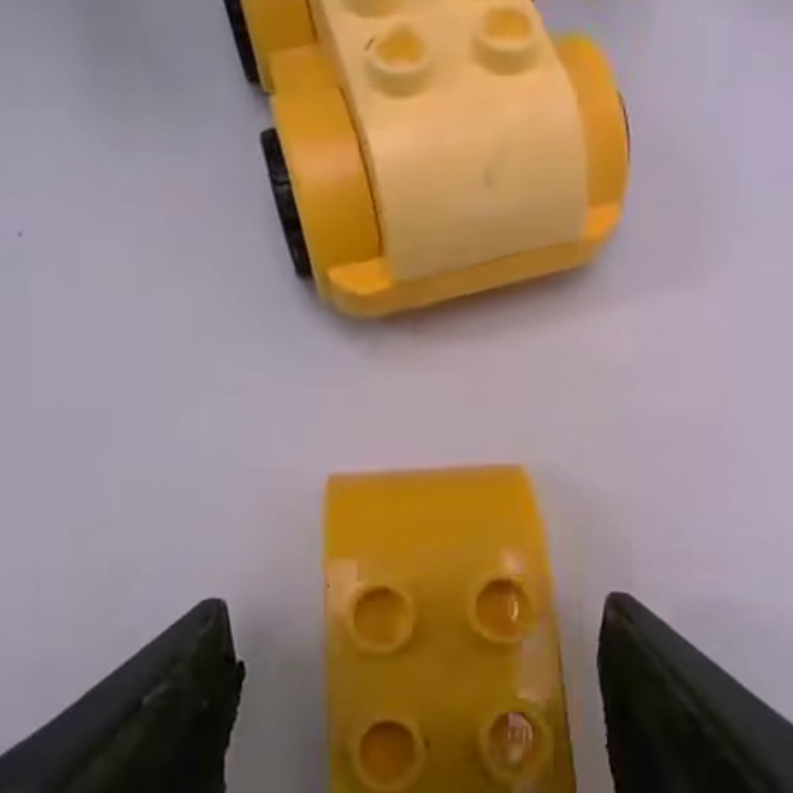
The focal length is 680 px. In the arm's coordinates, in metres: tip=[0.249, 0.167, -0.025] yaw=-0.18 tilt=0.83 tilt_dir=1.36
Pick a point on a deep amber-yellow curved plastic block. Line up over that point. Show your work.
Deep amber-yellow curved plastic block: pixel (442, 654)
Going straight down, the gripper lands at: (419, 635)
Gap right in the picture ≈ 0.003 m
Gap up in the picture ≈ -0.003 m
Picture right, in the arm's axes = (cos(yaw), sin(yaw)) = (cos(-0.18), sin(-0.18)) = (0.984, -0.179)
Picture up, in the arm's axes = (-sin(yaw), cos(yaw)) = (0.179, 0.984)
Move = gap right × picture right + gap up × picture up = 0.003 × (0.984, -0.179) + (-0.003) × (0.179, 0.984) = (0.002, -0.003) m
New position = tip + move = (0.249, 0.167) + (0.002, -0.003) = (0.251, 0.164) m
Distance to move = √(0.002² + (-0.003)²) = 0.004 m
Lined up already (within 0.02 m)? 0.004 < 0.02, so yes
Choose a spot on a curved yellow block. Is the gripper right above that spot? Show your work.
Curved yellow block: pixel (442, 533)
Going straight down, the gripper lands at: (419, 635)
Gap right in the picture ≈ 0.003 m
Gap up in the picture ≈ 0.013 m
Picture right, in the arm's axes = (cos(yaw), sin(yaw)) = (cos(-0.18), sin(-0.18)) = (0.984, -0.179)
Picture up, in the arm's axes = (-sin(yaw), cos(yaw)) = (0.179, 0.984)
Move = gap right × picture right + gap up × picture up = 0.003 × (0.984, -0.179) + 0.013 × (0.179, 0.984) = (0.005, 0.012) m
New position = tip + move = (0.249, 0.167) + (0.005, 0.012) = (0.254, 0.179) m
Distance to move = √(0.005² + 0.012²) = 0.013 m
Lined up (within 0.02 m)? 0.013 < 0.02, so yes
